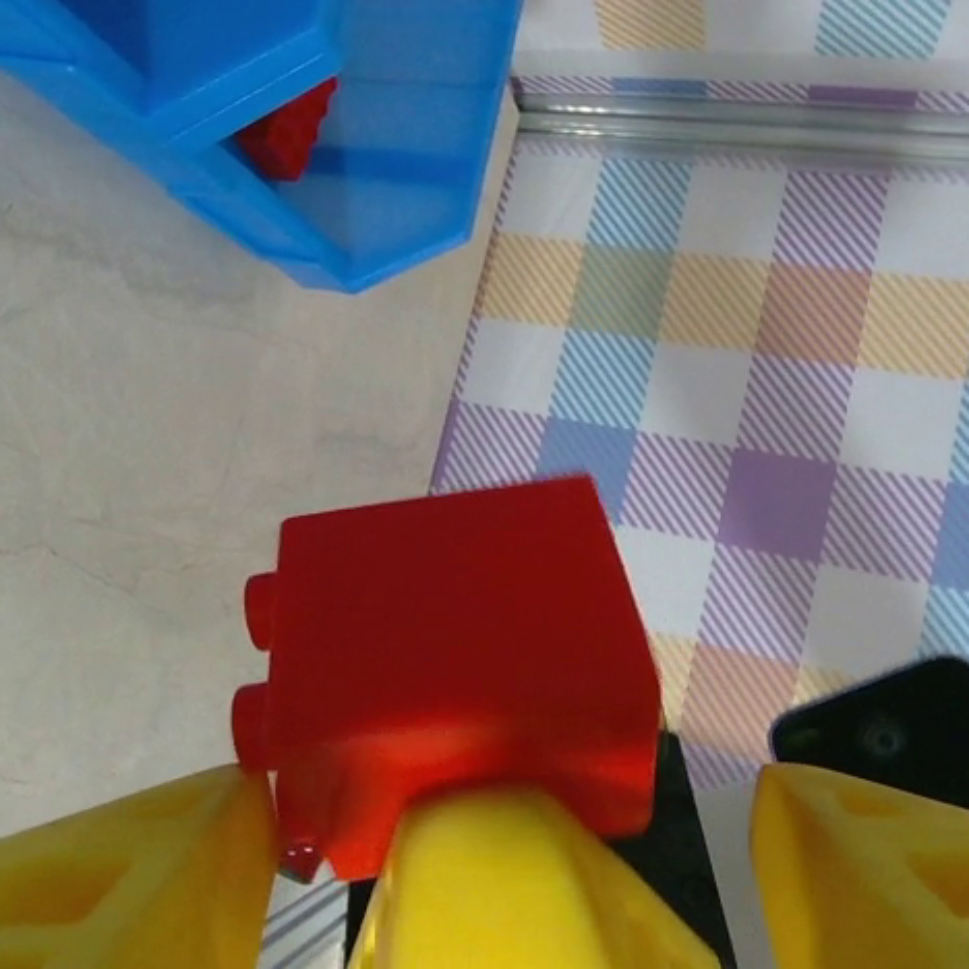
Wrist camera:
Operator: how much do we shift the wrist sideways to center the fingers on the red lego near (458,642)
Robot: 0.5 cm to the left
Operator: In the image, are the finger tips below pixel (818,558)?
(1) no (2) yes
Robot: 2
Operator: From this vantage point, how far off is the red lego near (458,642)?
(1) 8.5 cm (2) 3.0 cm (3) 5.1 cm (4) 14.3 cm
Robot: 1
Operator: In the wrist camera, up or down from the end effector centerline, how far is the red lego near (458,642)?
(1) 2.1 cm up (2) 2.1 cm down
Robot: 1
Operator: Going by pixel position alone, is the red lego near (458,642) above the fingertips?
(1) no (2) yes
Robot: 2
